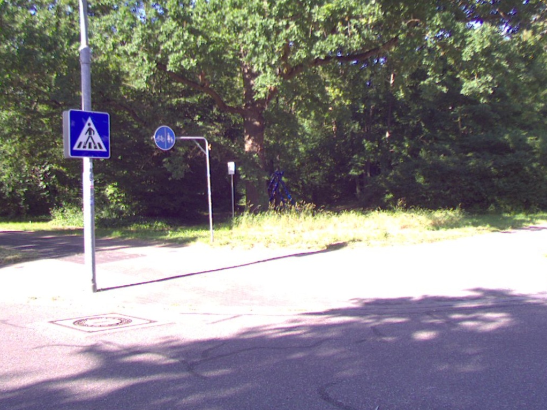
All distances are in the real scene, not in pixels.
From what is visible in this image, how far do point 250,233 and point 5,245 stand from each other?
7.64 m

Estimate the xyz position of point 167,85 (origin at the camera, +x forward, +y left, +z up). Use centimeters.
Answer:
(2302, 465, 507)

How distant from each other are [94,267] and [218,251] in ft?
10.8

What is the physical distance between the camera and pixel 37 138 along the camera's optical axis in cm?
2105

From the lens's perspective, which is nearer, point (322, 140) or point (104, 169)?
point (104, 169)

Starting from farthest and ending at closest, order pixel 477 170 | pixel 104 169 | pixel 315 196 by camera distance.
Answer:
pixel 315 196, pixel 477 170, pixel 104 169

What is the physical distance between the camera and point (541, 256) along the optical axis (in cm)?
1251

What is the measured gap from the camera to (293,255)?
12625 millimetres

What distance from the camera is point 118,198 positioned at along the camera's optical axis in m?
22.1

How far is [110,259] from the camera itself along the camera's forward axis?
40.9 feet

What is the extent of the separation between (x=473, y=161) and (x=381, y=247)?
1733 centimetres

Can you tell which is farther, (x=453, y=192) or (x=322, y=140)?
(x=322, y=140)

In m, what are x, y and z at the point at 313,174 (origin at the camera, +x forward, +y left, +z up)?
(42.92, -3.07, 2.40)

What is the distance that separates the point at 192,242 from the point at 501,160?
19.1 meters

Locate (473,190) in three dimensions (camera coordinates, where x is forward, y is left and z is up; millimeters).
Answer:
(27382, -9809, 712)

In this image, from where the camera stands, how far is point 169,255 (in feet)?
42.8

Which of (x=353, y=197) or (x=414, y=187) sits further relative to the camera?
(x=353, y=197)

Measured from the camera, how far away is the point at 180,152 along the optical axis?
766 inches

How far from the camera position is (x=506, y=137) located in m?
27.9

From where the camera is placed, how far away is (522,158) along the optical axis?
27.7 meters

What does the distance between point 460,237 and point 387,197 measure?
1287 cm

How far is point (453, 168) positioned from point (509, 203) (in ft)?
10.4

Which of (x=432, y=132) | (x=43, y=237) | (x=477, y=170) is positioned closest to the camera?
(x=43, y=237)
